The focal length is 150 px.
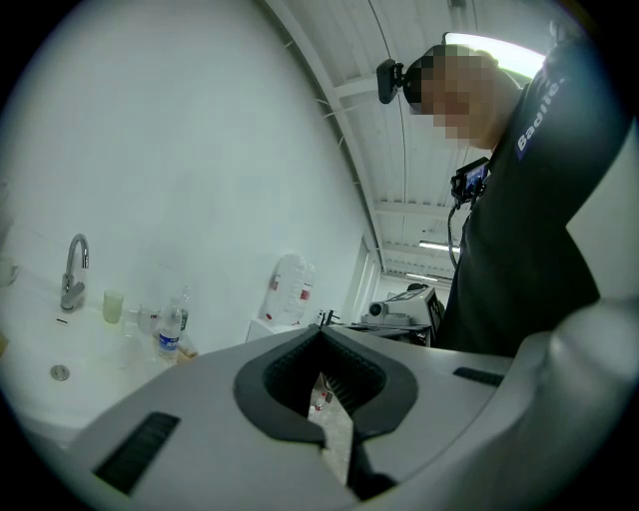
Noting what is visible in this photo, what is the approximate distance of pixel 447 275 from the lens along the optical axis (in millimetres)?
3672

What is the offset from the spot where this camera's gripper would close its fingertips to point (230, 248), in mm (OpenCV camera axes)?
(-476, -102, 621)

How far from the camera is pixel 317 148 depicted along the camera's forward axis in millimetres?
1247

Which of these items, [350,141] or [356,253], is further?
[356,253]

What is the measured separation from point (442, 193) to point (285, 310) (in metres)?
2.640

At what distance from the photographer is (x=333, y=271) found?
73.58 inches

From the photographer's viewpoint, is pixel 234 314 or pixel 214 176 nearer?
pixel 214 176

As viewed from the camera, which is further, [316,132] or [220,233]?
[316,132]

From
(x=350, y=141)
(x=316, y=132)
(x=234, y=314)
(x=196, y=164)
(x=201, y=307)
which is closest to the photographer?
(x=196, y=164)

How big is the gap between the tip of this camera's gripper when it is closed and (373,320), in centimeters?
11.3

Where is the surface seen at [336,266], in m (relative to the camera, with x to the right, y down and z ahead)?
(0.236, 0.126, 1.917)

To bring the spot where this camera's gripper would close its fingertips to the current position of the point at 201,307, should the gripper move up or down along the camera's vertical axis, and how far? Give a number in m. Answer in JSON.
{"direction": "down", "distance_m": 0.199}

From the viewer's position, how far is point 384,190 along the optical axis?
2.268 metres

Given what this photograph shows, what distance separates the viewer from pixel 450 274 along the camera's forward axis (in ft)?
11.906

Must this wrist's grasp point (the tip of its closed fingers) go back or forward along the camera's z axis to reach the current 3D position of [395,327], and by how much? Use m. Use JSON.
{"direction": "forward", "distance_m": 0.042}

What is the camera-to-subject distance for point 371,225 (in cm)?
318.0

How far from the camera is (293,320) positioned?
97.8 cm

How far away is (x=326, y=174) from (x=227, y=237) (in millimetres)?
1207

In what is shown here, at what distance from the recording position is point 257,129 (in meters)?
0.712

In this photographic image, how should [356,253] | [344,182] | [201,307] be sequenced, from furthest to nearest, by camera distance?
[356,253]
[344,182]
[201,307]

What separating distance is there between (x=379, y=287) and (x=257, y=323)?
13.368 ft

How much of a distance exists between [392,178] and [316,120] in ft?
4.628

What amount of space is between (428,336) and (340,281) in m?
1.992

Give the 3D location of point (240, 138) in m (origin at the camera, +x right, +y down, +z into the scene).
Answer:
(-0.430, -0.655, 0.644)

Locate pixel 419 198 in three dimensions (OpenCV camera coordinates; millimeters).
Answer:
(1670, -978, 2120)

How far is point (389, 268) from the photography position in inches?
166.72

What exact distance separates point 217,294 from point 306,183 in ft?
3.469
